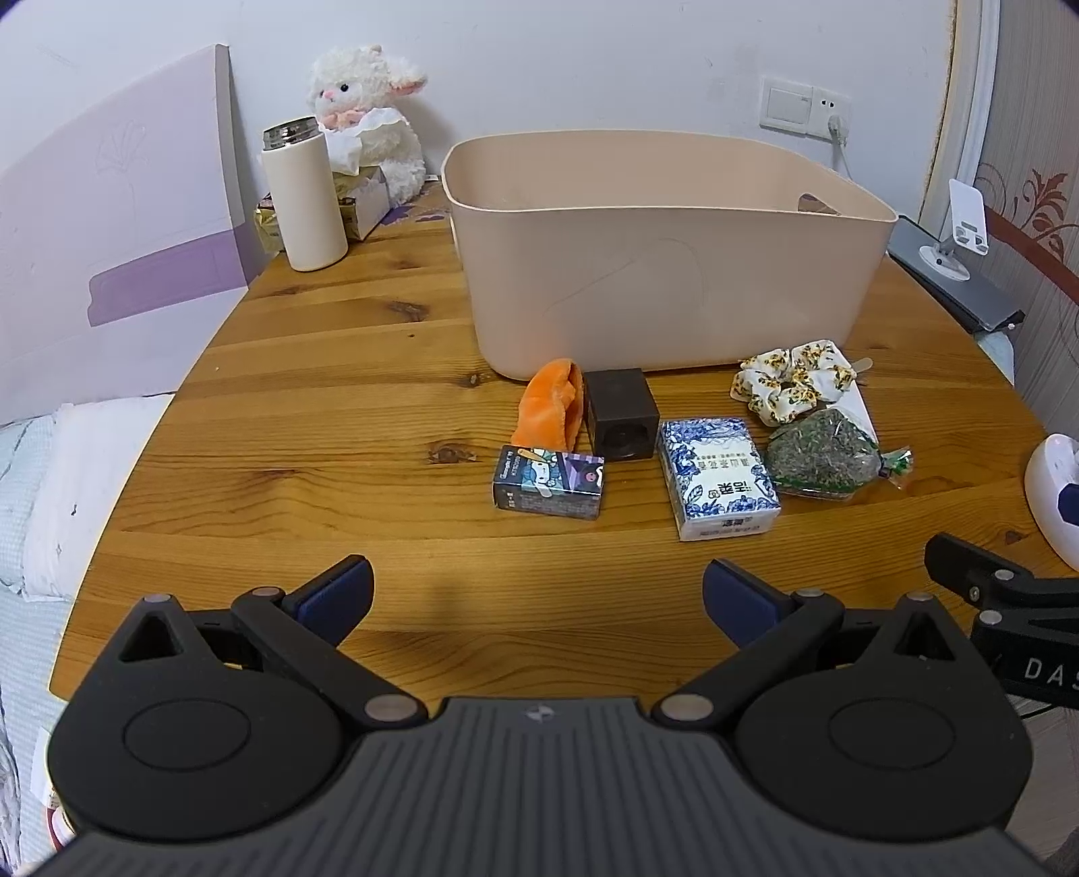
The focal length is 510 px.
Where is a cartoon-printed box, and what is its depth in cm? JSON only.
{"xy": [533, 479], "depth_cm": 22.5}
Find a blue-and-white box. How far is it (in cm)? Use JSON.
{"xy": [721, 488], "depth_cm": 21.8}
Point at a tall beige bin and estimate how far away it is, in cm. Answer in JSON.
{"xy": [605, 247], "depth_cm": 22.9}
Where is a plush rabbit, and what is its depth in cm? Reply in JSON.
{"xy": [354, 83], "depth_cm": 45.6}
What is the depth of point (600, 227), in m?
0.220
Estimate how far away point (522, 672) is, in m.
0.185
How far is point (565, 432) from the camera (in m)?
0.250
